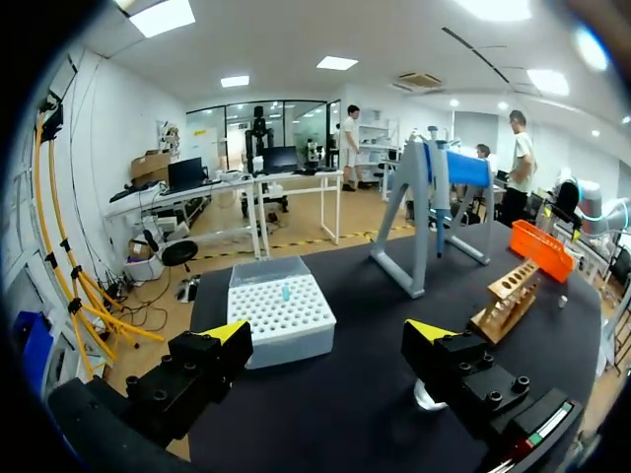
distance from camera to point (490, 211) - 0.41 m
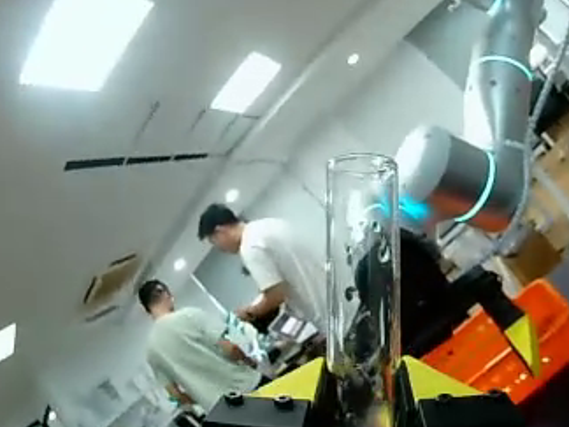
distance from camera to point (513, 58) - 0.43 m
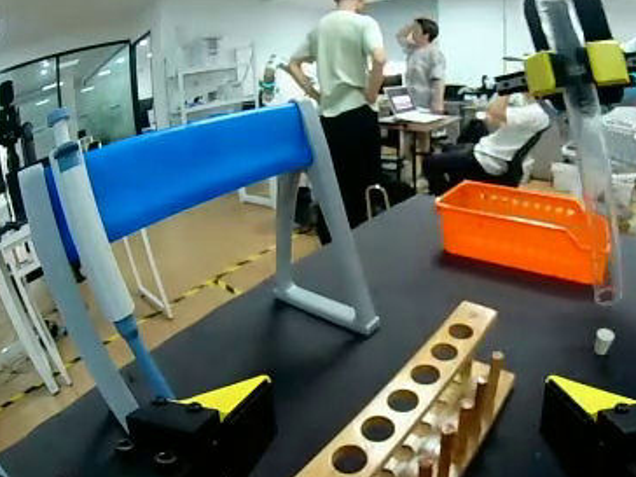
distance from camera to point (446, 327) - 0.30 m
